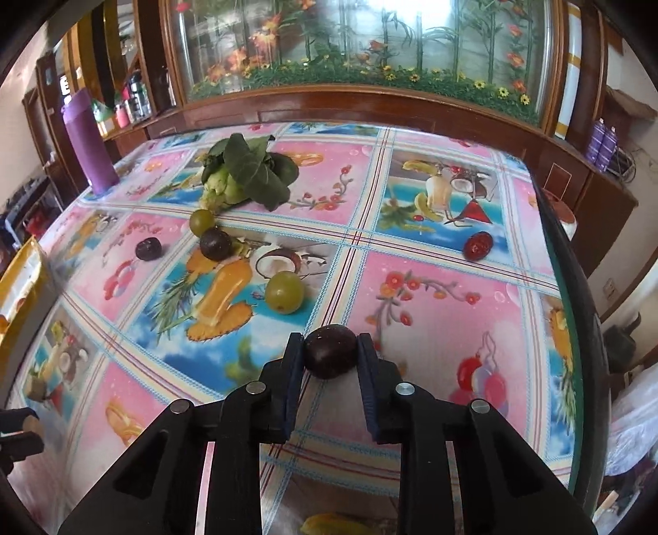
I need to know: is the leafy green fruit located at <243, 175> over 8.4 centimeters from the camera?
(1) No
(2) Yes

(2)

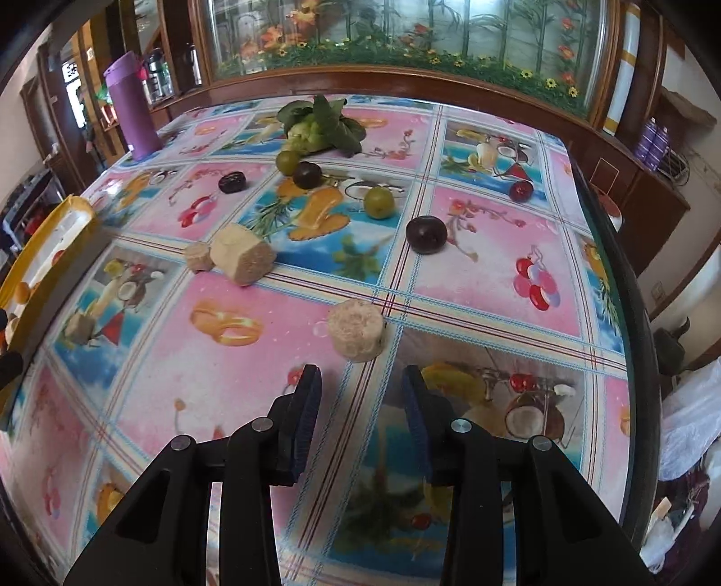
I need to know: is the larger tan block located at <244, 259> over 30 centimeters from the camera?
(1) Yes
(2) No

(2)

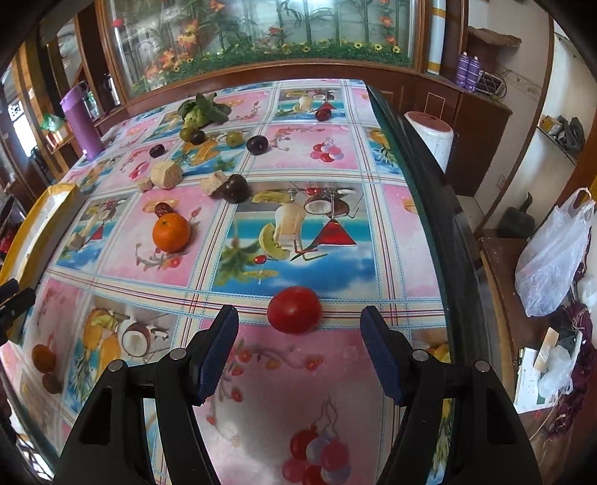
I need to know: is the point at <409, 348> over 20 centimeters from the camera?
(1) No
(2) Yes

(1)

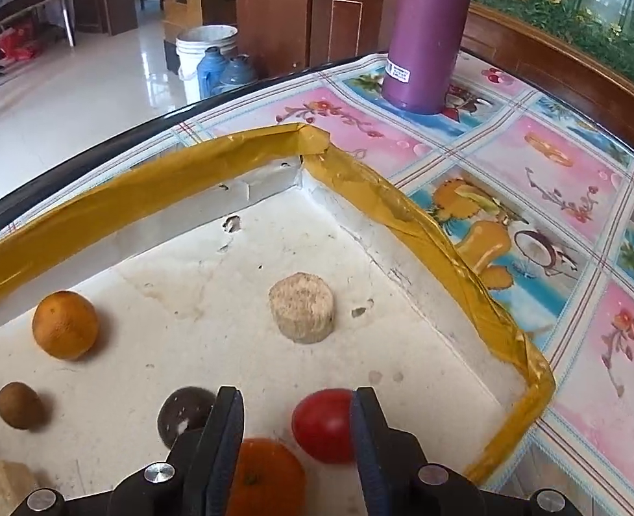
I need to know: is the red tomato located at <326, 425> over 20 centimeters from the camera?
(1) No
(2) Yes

(1)

